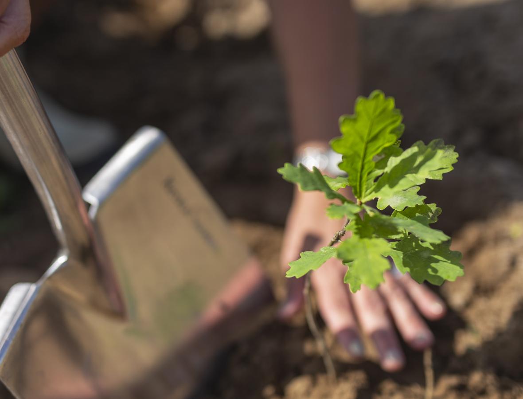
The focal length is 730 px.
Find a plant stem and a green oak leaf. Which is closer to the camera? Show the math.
Plant stem: at (311, 314), depth ≈ 60.4 cm
Green oak leaf: at (367, 137), depth ≈ 47.9 cm
Comparison: 47.9 < 60.4
Closer: green oak leaf
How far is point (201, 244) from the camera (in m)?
0.728
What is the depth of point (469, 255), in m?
0.761
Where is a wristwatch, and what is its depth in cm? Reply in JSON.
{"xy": [320, 160], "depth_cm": 78.4}
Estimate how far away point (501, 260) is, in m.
0.730
